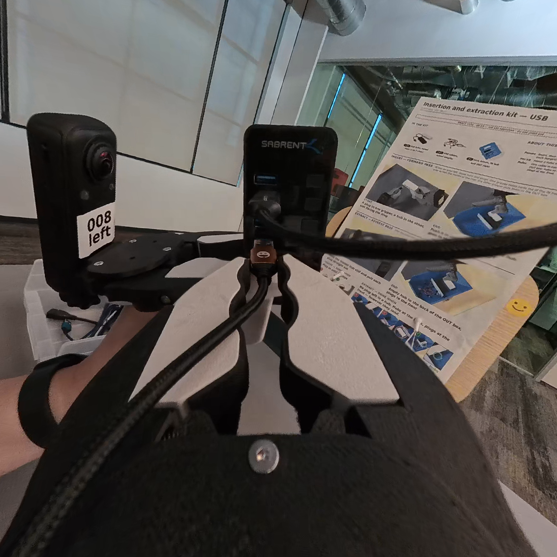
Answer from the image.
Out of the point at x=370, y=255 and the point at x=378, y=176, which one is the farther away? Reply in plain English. The point at x=378, y=176 is the more distant one.
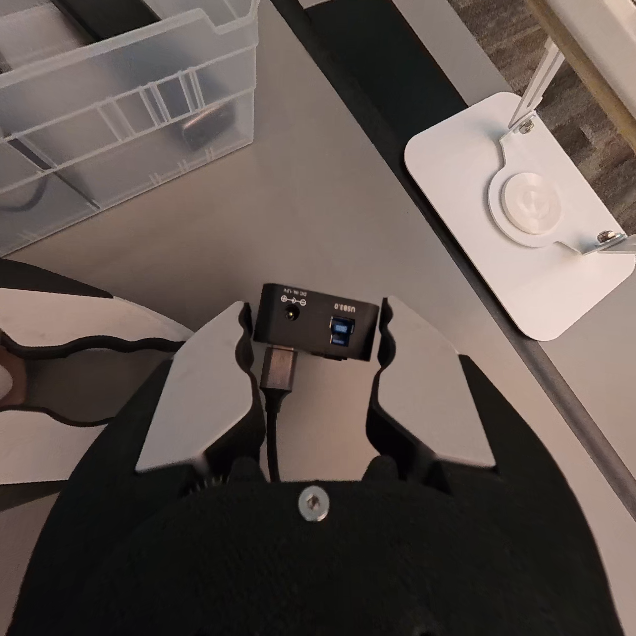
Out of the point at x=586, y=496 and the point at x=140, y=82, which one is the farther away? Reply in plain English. The point at x=586, y=496 is the more distant one.
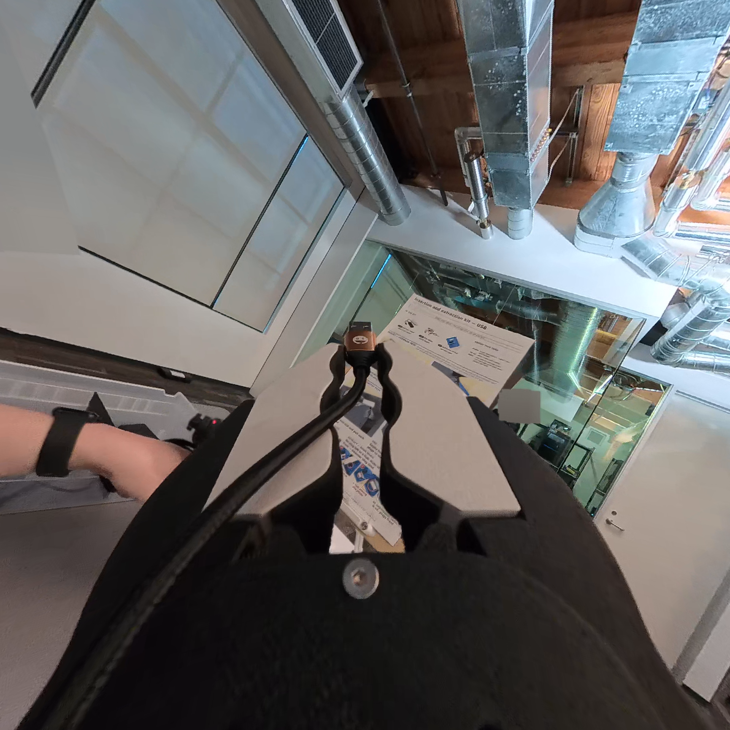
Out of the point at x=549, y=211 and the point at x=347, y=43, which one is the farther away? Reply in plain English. The point at x=549, y=211 is the more distant one.
